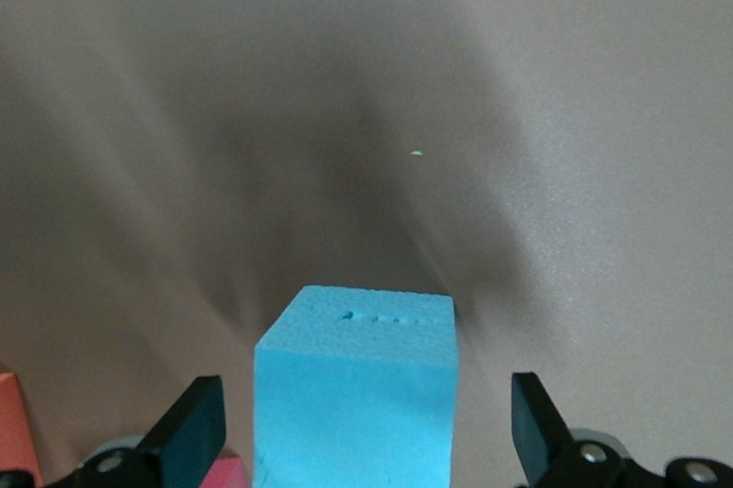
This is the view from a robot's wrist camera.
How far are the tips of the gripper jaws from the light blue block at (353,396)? ~3.5 cm.
